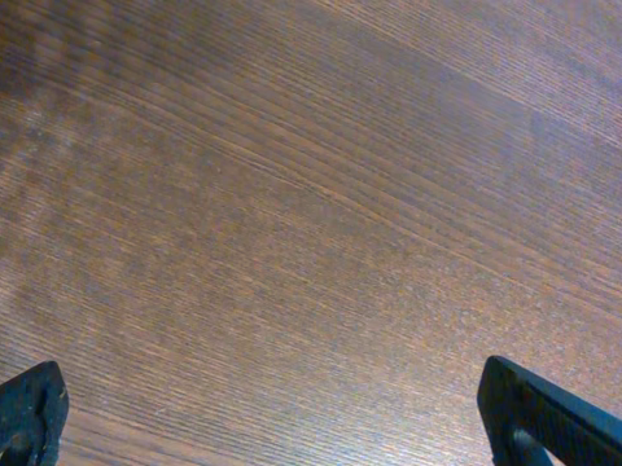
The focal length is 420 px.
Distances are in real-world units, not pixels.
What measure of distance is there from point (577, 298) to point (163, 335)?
0.24 m

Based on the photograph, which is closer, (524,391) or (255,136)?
(524,391)

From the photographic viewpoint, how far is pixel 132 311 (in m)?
0.20

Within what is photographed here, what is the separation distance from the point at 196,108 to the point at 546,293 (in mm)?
228

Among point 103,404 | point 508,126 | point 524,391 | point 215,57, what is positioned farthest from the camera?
point 508,126

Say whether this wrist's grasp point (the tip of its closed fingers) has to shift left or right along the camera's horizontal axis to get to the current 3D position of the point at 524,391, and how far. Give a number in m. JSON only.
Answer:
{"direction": "right", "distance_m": 0.049}

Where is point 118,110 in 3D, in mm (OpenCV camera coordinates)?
(-100, -64, 211)

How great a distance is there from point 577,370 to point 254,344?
0.627 feet

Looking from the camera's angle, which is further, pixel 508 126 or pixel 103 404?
pixel 508 126

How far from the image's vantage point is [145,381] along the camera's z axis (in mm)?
202

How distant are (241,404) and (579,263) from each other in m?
0.22

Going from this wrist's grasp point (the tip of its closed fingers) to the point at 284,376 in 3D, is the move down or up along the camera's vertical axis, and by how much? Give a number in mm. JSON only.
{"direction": "down", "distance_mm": 41}

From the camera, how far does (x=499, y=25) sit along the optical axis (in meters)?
0.27

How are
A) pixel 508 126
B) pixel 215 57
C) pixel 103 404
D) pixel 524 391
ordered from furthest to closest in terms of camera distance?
1. pixel 508 126
2. pixel 215 57
3. pixel 103 404
4. pixel 524 391

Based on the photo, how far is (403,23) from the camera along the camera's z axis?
255 millimetres

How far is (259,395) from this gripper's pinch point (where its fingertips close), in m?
0.13

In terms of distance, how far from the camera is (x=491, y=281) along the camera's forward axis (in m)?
0.25

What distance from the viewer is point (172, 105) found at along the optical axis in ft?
0.72

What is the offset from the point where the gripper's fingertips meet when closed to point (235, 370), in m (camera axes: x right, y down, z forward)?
(-0.030, 0.037, 0.118)

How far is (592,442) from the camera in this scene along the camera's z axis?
0.07 metres

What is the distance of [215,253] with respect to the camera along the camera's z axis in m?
0.22

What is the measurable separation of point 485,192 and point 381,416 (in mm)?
141

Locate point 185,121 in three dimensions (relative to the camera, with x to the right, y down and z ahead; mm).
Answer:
(-67, -60, 219)

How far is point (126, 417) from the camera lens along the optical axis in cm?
19.8

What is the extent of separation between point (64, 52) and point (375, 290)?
207 mm

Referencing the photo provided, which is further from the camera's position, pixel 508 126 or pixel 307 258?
pixel 508 126

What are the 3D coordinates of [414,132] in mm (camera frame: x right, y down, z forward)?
(59, -58, 249)
